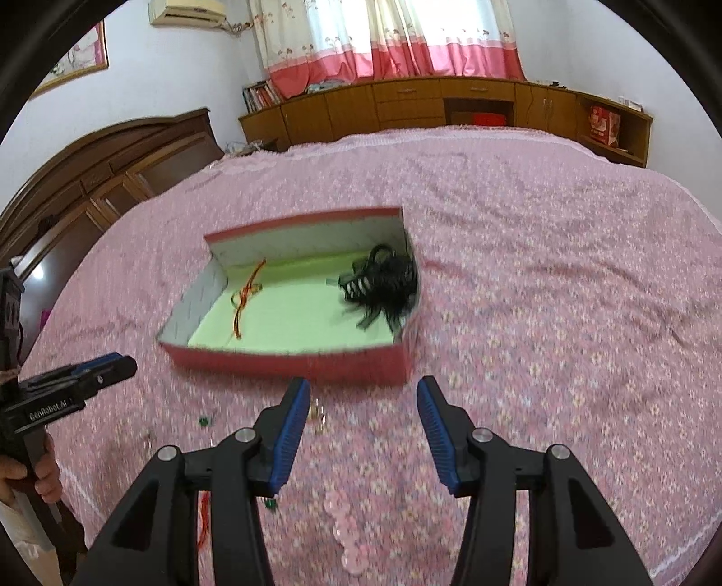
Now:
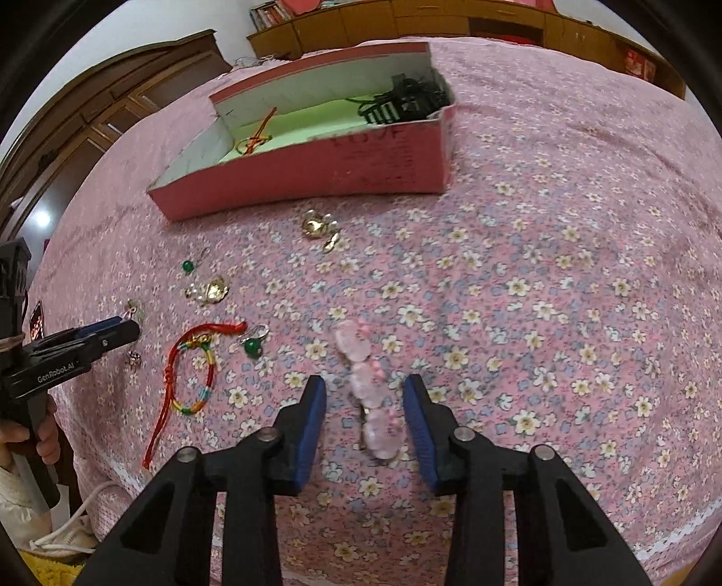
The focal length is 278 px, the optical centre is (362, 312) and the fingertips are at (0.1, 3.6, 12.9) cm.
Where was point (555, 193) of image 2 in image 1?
[498, 376]
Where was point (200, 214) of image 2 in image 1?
[205, 369]
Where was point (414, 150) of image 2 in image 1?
[382, 361]
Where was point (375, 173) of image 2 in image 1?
[352, 374]
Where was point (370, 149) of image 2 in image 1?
[347, 362]
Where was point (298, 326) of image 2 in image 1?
[302, 492]
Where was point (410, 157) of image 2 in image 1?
[379, 365]
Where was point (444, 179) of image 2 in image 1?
[407, 375]
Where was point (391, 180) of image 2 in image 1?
[365, 377]
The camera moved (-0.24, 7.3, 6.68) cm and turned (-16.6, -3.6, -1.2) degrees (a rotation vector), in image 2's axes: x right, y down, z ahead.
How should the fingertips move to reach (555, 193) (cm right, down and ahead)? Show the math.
Same point in image 1: (498, 376)
Lens distortion: too large to triangulate
Estimated depth ≈ 13.7 cm
Right of the camera ≈ 12.6 cm
Down from the camera ≈ -7.8 cm
Offset = (right, down, depth) - fingertips = (12.6, -7.8, 13.7) - (0.1, 3.6, 12.9) = (12.5, -11.4, 0.8) cm
Would closing now pinch that exact spot? no
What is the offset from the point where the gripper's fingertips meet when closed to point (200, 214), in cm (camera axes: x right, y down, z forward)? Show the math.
Same point in image 1: (205, 369)
Lens distortion: too large to triangulate
Estimated depth ≈ 21.3 cm
Right of the camera ≈ -15.0 cm
Down from the camera ≈ -9.1 cm
Offset = (right, down, depth) - fingertips = (-15.0, -9.1, 21.3) - (0.1, 3.6, 12.9) = (-15.1, -12.7, 8.4) cm
Would closing now pinch that exact spot? no
